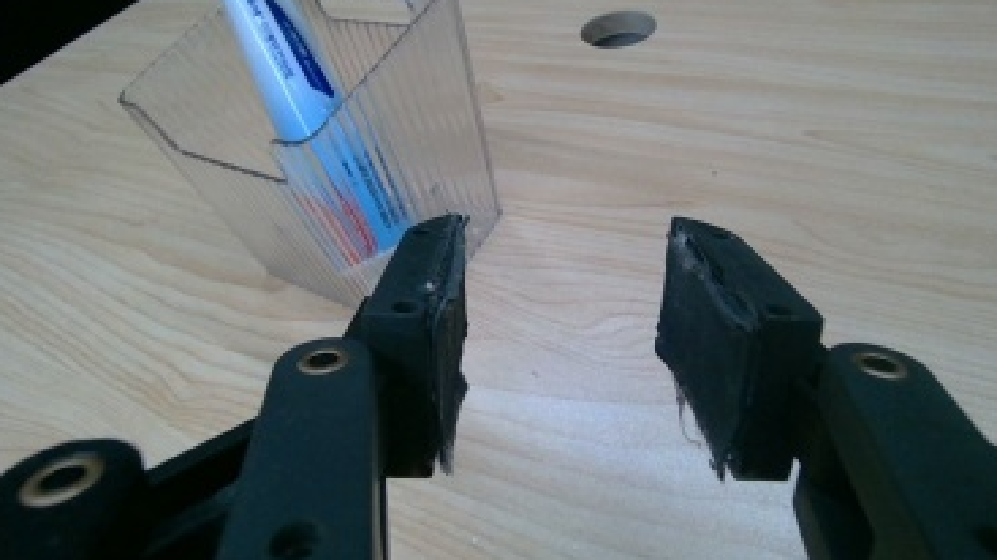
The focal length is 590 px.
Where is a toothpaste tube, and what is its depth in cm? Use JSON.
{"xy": [351, 205], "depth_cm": 20.3}
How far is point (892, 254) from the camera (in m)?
0.232
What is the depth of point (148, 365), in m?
0.271
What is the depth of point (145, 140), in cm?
41.9
